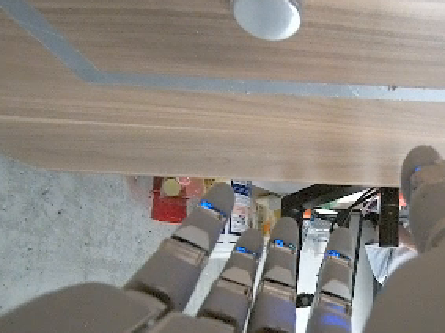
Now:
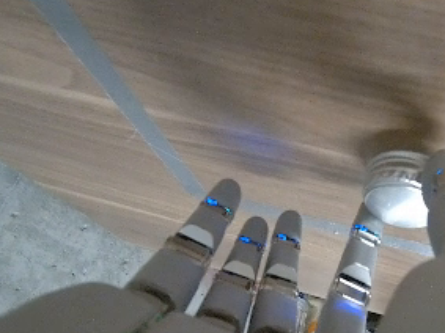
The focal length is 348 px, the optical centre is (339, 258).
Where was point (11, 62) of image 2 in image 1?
out of view
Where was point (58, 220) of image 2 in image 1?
out of view
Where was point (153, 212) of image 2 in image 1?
[54, 118]
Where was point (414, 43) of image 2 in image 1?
out of view
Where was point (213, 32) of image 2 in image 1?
out of view
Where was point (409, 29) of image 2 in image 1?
out of view
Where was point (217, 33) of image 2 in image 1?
out of view
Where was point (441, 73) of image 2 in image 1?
out of view
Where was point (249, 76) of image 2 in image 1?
out of view
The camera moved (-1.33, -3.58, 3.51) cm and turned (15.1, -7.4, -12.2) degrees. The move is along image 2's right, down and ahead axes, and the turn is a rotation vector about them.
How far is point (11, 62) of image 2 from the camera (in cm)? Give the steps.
Match in image 1: out of view, so can't triangulate
Depth ≈ 18.7 cm
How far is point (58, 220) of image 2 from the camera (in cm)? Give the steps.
Match in image 1: out of view, so can't triangulate
Depth ≈ 42.8 cm
